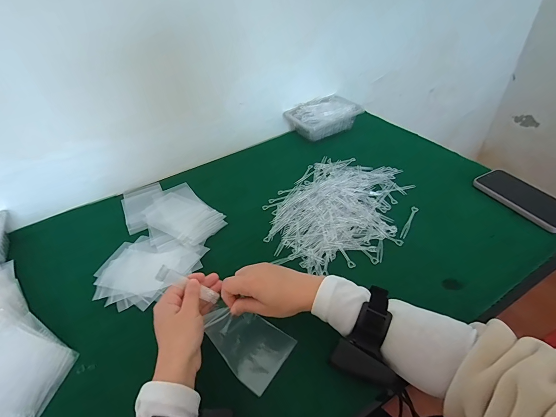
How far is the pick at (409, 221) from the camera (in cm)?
54.1
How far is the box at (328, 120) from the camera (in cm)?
78.8
